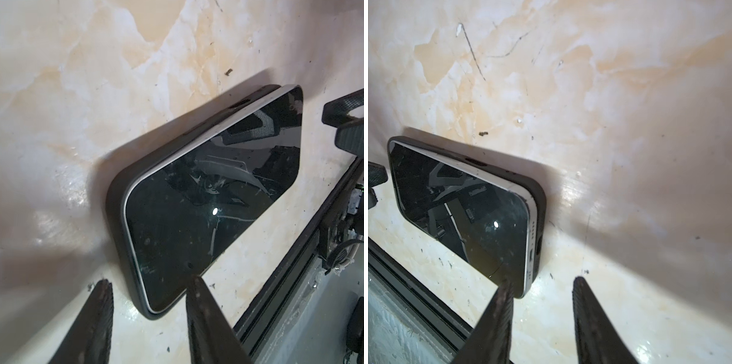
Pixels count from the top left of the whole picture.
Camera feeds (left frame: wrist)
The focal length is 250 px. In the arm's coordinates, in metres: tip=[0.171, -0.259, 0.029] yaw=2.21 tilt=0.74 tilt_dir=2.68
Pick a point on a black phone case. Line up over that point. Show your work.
Black phone case: at (115, 188)
Where the gripper would land: (129, 282)
Gap right in the image ≈ -0.003 m
Gap up in the image ≈ 0.037 m
Image right, in the arm's axes = (cos(yaw), sin(yaw)) = (cos(2.21), sin(2.21)) = (-0.597, 0.803)
Image up, in the arm's axes = (-sin(yaw), cos(yaw)) = (-0.803, -0.597)
Move = gap right · image right + gap up · image up = -0.003 · (-0.597, 0.803) + 0.037 · (-0.803, -0.597) = (-0.028, -0.024) m
New position = tip + move = (0.171, -0.259) + (-0.028, -0.024) = (0.143, -0.283) m
Distance to move = √((-0.028)² + (-0.024)²) = 0.037 m
Lined up before the move (within 0.02 m)? 0.037 ≥ 0.02, so no
